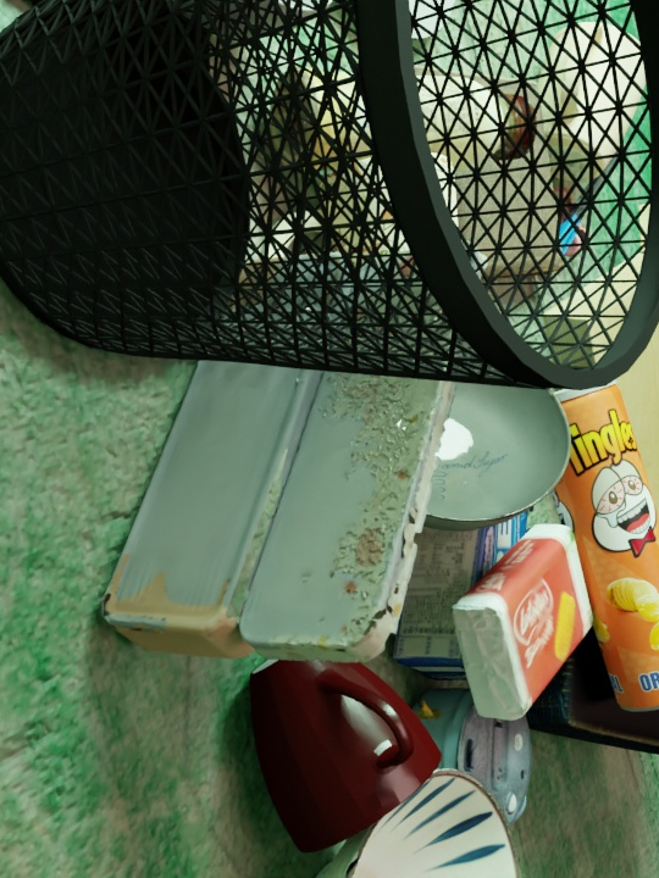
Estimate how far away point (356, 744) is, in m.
0.522
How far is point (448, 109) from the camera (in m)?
0.634
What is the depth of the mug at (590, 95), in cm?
88.7
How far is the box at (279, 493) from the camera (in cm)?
53.0
